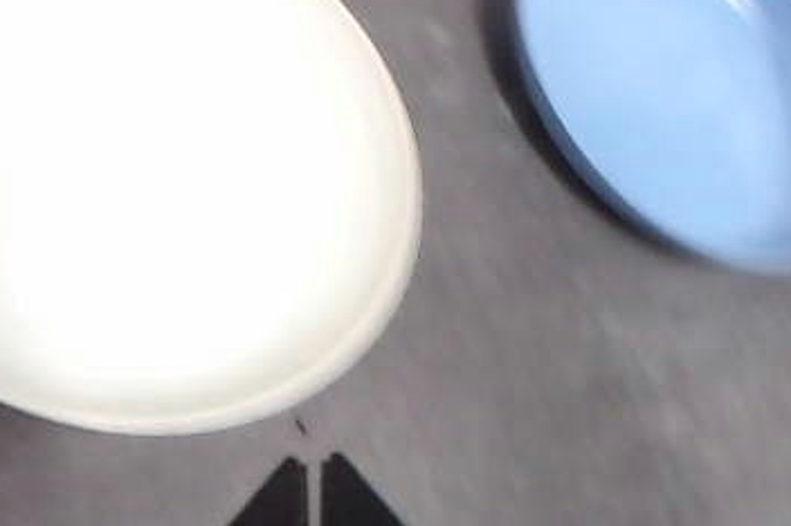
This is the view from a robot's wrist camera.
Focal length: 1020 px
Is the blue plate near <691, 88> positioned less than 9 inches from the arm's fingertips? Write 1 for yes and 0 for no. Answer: 0
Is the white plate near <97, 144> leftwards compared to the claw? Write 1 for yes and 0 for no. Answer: 1
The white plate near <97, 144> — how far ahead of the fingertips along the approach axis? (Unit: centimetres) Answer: 22.9 centimetres.
